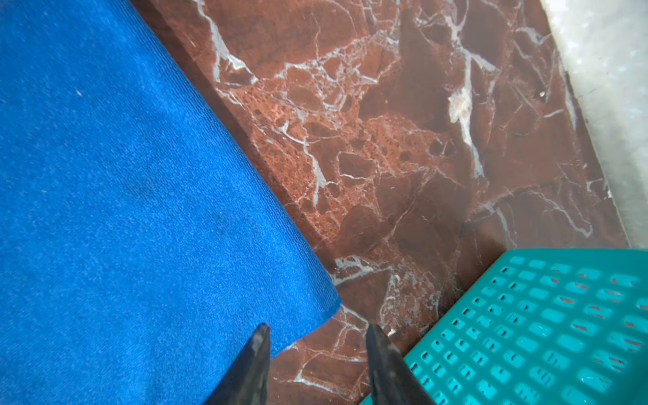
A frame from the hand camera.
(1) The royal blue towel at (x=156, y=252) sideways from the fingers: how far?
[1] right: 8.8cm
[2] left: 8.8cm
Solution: [2] left: 8.8cm
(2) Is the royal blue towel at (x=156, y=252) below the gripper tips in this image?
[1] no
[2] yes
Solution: [1] no
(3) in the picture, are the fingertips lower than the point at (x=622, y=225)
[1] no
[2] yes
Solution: [2] yes
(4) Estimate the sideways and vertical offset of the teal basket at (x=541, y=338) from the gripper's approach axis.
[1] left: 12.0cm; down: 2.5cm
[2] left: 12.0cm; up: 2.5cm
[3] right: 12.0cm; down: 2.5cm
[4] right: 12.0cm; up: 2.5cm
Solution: [3] right: 12.0cm; down: 2.5cm
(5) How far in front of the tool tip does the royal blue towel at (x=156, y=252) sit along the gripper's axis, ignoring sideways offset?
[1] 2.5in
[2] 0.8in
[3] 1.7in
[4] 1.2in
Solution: [3] 1.7in
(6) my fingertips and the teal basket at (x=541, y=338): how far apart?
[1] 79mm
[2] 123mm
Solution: [2] 123mm
